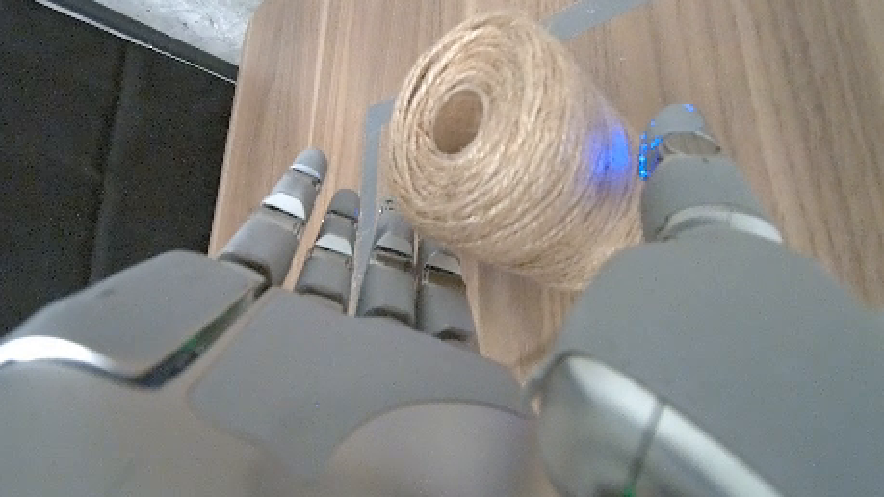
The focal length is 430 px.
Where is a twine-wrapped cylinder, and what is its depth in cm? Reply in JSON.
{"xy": [513, 182], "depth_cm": 11.3}
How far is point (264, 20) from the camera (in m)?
0.51
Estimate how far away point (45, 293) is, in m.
0.37
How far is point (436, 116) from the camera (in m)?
0.14
